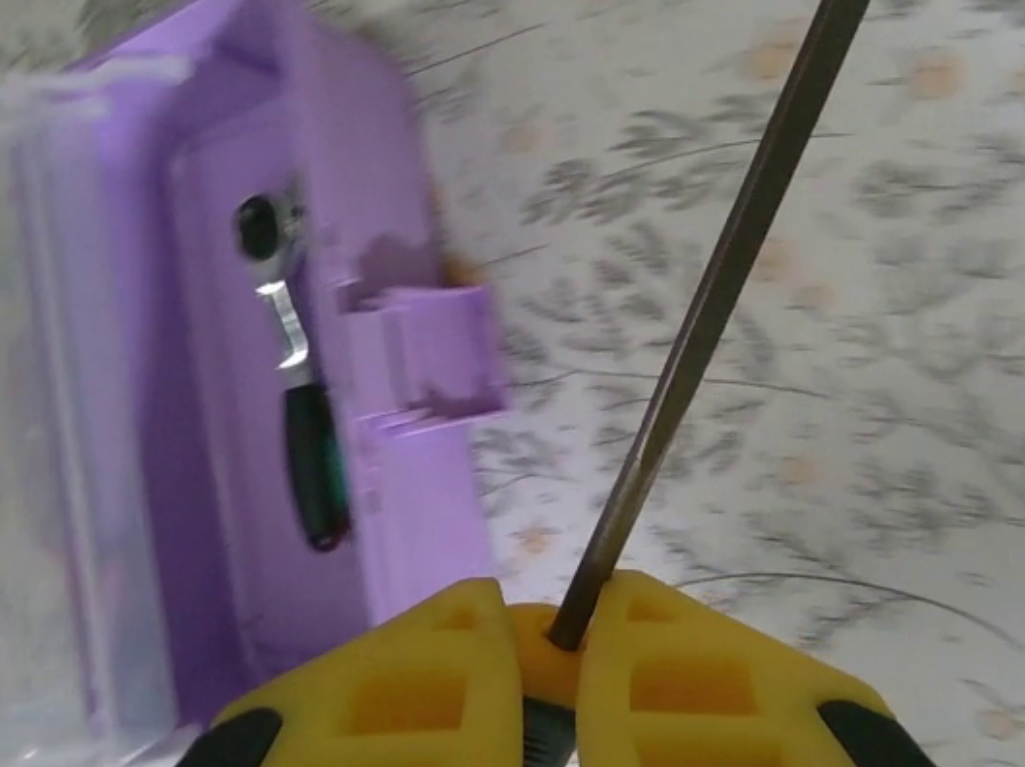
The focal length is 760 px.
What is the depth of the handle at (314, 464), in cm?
30.5
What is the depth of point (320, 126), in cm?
23.8
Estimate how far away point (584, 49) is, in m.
0.27
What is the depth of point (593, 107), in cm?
26.5
